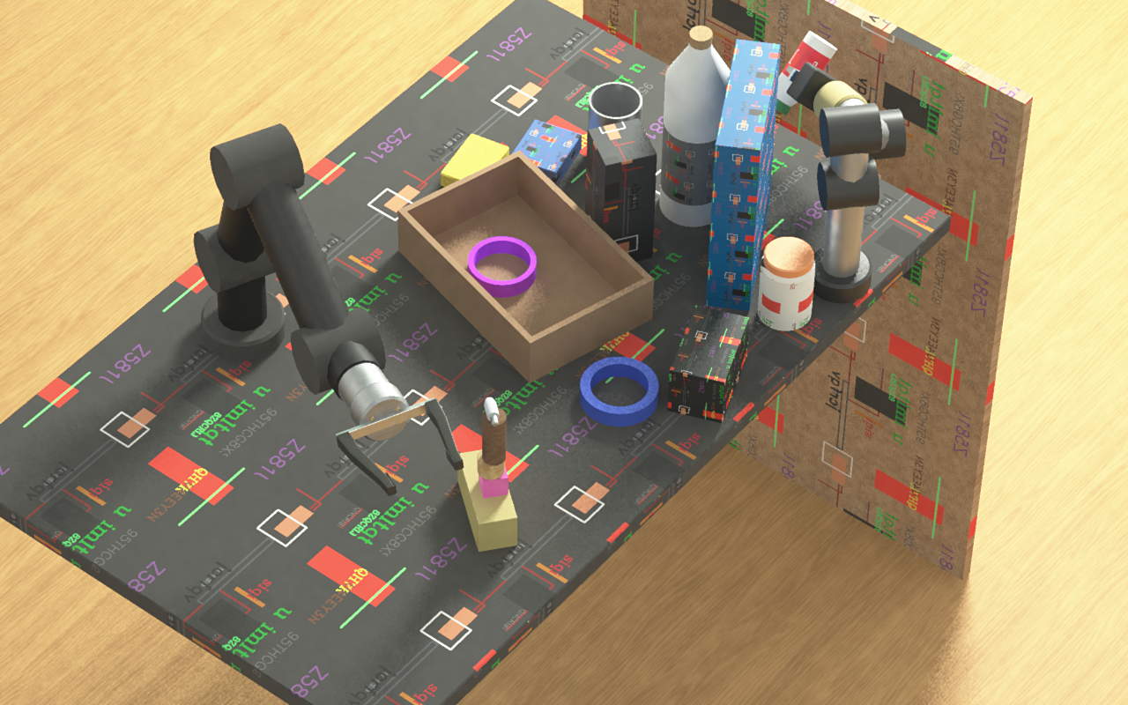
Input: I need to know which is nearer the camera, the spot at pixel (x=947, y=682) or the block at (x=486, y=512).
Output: the block at (x=486, y=512)
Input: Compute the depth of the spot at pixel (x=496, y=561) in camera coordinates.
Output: approximately 17.0 ft
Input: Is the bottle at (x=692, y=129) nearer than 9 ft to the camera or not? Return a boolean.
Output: false
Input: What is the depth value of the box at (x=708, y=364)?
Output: approximately 17.5 ft
